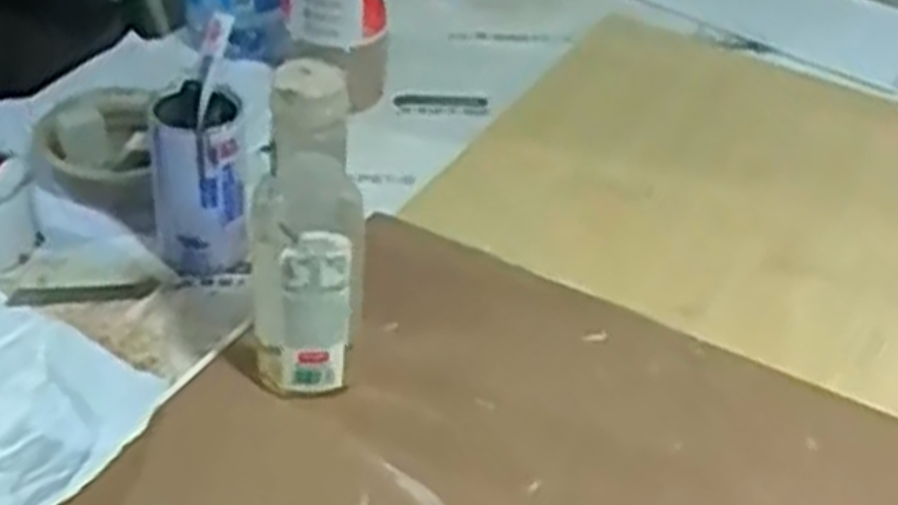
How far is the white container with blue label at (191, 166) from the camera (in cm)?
81.8
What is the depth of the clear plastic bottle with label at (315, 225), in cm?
67.4
